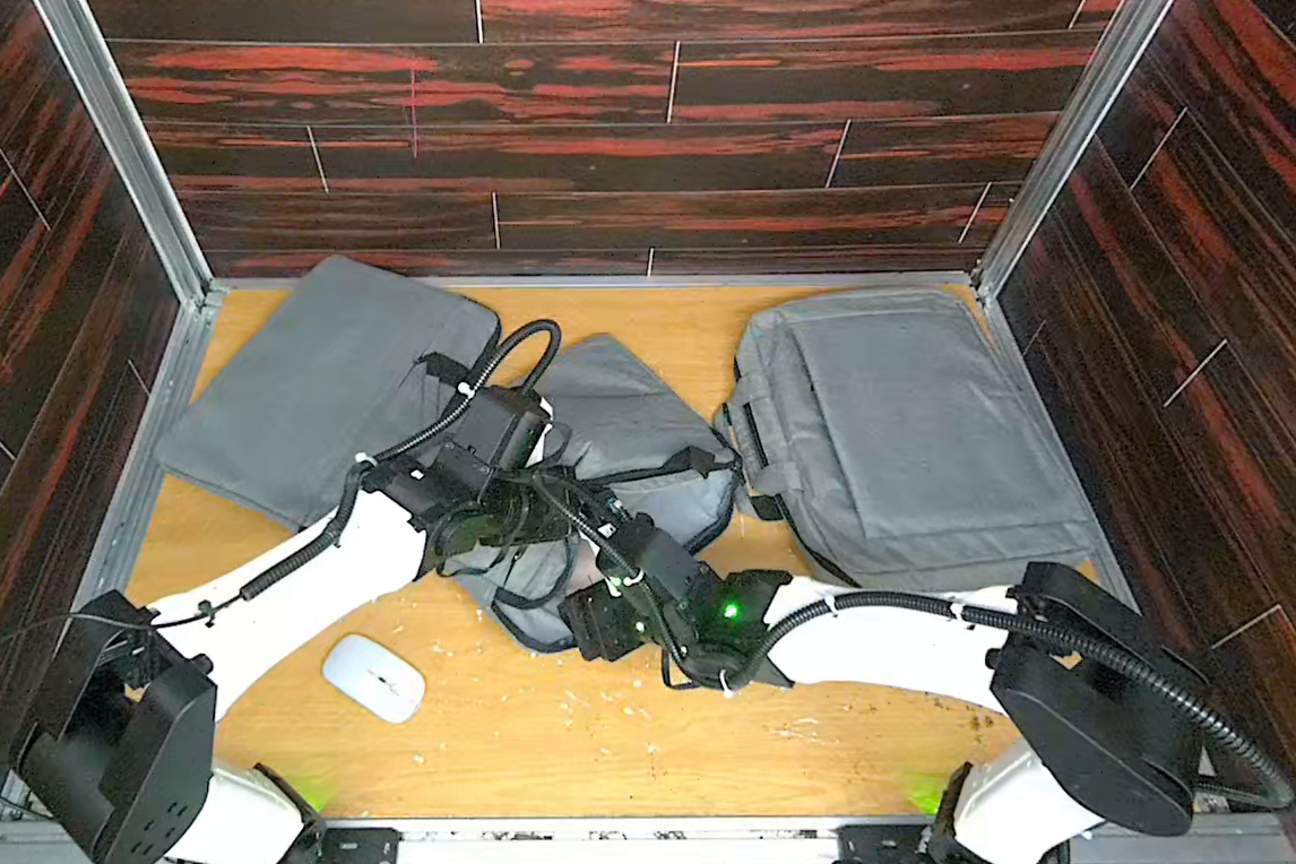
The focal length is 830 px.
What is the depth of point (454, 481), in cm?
65.7
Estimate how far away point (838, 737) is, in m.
0.82
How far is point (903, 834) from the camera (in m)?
0.76
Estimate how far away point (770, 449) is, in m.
0.99
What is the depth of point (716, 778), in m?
0.81
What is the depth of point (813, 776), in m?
0.80
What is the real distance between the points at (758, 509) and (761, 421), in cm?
11.1
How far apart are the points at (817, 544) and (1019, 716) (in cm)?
44.9
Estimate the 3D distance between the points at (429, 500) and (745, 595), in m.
0.26
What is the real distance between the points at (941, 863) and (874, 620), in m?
0.29
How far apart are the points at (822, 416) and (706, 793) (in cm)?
43.7
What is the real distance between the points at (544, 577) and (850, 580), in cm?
33.2
